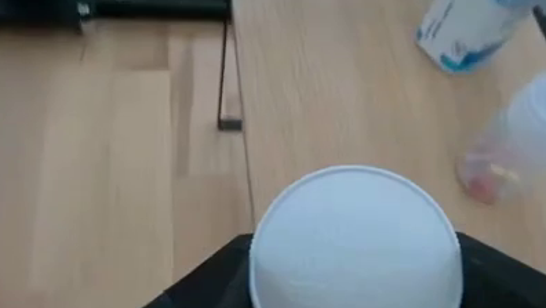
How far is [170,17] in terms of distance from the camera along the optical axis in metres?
0.45

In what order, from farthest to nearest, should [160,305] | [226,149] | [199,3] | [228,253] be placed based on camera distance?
[199,3] → [226,149] → [228,253] → [160,305]

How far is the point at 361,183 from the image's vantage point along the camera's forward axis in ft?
0.31

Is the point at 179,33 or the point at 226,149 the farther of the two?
the point at 179,33

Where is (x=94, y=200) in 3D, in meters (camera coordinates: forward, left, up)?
(0.351, 0.135, -0.036)

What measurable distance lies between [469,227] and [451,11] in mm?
116

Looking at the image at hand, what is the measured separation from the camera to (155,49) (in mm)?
439

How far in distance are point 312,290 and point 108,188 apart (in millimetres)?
301

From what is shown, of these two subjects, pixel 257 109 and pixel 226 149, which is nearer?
pixel 257 109

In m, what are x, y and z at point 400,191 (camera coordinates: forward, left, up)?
(0.094, -0.028, -0.008)

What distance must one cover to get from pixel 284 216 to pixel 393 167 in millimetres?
140

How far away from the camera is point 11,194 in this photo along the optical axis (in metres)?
0.35

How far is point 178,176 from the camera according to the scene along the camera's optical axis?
1.214 ft

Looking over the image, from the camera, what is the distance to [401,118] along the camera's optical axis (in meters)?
0.24

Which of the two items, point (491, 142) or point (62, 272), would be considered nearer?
point (491, 142)

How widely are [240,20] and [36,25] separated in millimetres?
265

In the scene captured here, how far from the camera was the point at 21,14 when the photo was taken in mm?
397

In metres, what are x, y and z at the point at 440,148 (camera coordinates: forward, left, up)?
(0.231, -0.089, 0.003)

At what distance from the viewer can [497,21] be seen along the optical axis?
0.22m

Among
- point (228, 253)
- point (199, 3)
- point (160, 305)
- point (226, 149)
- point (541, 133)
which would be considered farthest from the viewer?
point (199, 3)

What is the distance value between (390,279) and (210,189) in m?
0.29

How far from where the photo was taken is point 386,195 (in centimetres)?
9.4

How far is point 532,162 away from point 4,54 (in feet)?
1.39
